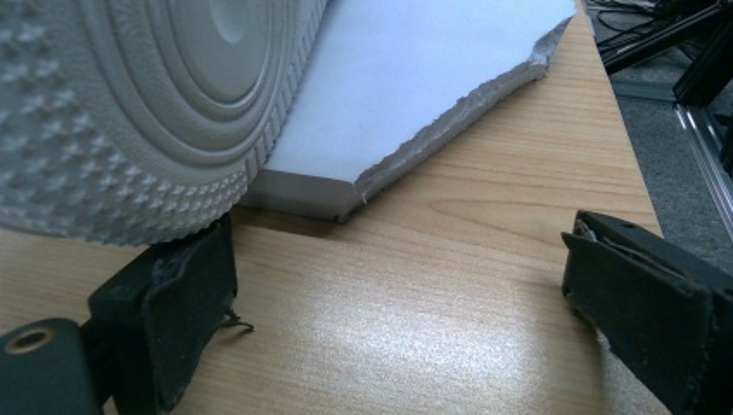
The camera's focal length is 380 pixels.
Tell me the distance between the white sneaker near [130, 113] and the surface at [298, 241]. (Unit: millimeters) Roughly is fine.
66

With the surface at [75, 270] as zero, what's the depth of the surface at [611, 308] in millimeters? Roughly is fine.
-39

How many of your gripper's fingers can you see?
I can see two of my gripper's fingers.

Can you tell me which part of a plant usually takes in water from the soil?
The roots

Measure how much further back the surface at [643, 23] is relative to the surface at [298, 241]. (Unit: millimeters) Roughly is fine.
1085

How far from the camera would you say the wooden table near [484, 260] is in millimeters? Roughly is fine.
112

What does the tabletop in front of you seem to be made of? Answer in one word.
Wood

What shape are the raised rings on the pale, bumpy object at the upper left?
Rounded, concentric ovals

